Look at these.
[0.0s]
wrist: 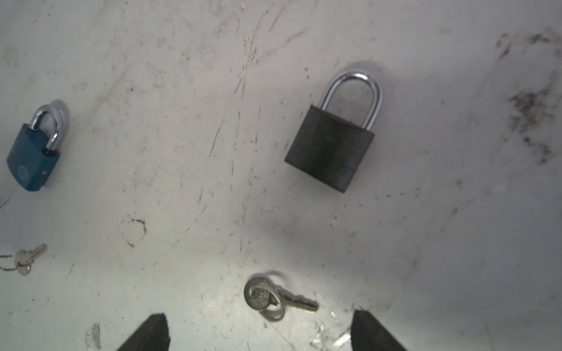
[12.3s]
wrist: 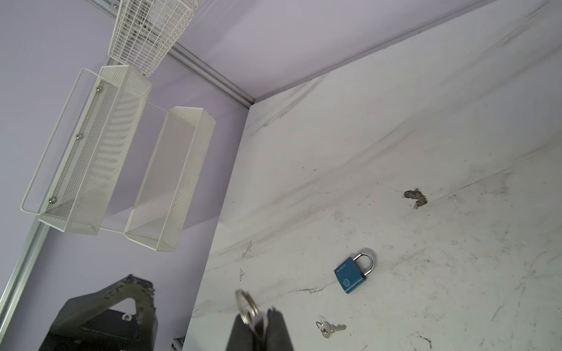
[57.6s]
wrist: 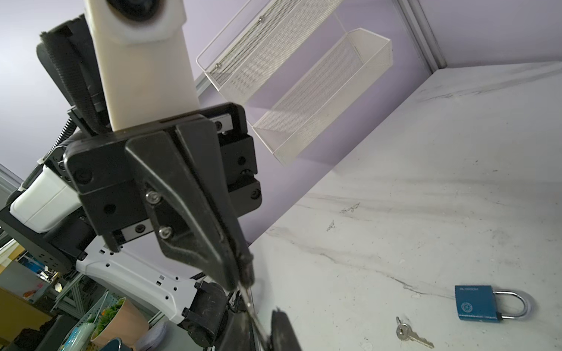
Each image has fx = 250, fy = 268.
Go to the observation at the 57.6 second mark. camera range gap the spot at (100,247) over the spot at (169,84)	26 cm
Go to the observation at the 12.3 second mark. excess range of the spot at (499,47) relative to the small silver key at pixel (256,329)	28 cm
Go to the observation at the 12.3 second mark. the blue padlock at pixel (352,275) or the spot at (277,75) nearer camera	The blue padlock at pixel (352,275)
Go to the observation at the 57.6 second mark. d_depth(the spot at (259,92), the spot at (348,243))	15 cm
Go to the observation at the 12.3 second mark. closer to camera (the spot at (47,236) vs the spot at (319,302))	The spot at (319,302)
